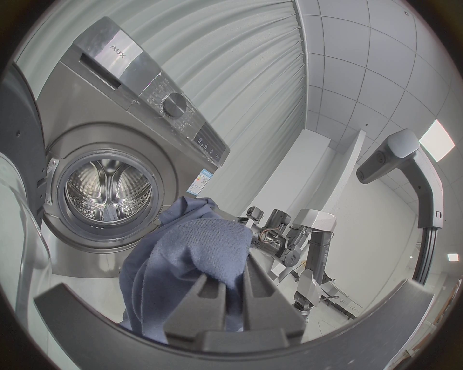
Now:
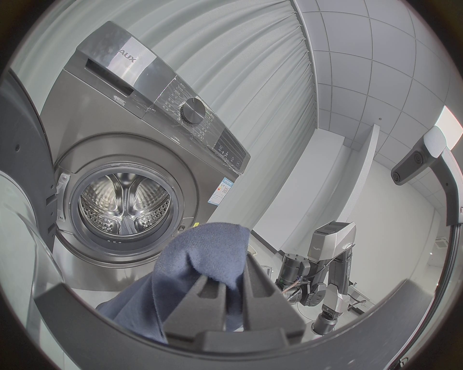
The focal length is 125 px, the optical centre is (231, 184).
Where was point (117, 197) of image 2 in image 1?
[101, 185]
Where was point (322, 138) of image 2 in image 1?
[308, 138]
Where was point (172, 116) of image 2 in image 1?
[155, 109]
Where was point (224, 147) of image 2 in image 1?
[204, 140]
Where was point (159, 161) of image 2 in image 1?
[141, 150]
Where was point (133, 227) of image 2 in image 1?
[115, 214]
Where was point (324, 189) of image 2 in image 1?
[306, 188]
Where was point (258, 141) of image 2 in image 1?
[244, 137]
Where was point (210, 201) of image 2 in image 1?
[189, 190]
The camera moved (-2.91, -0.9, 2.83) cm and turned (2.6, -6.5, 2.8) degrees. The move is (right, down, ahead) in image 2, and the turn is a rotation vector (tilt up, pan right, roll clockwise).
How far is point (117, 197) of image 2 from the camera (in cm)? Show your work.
In image 1: (101, 185)
Lens distortion: too large to triangulate
Depth by eye ≈ 46.7 cm
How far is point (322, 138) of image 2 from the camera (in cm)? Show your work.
In image 1: (308, 138)
Lens distortion: too large to triangulate
Depth by eye ≈ 244.6 cm
